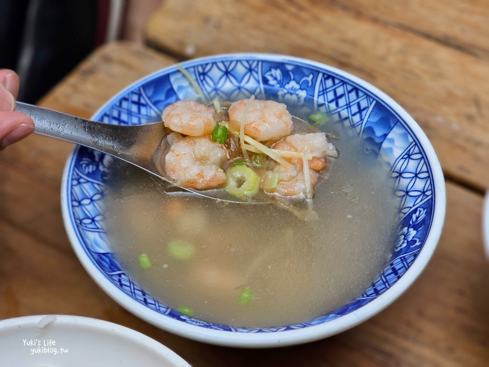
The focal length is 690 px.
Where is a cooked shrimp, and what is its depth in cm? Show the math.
Pixel: (261, 119)
Edges: (228, 112), (292, 126)
Span in pixels = sqrt((292 - 228)^2 + (126 - 112)^2) = 66 px
Actual span ≈ 3.0 cm
Distance from the camera = focal length * actual span / span in pixels = 690 * 3.0 / 66 = 31.4 cm
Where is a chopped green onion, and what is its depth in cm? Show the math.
Pixel: (242, 182)
Edges: (229, 169), (255, 194)
Span in pixels = sqrt((255 - 229)^2 + (194 - 169)^2) = 36 px
Actual span ≈ 1.7 cm
Distance from the camera = focal length * actual span / span in pixels = 690 * 1.7 / 36 = 32.6 cm
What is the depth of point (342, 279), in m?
0.29
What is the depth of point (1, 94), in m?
0.29
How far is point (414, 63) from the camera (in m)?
0.39
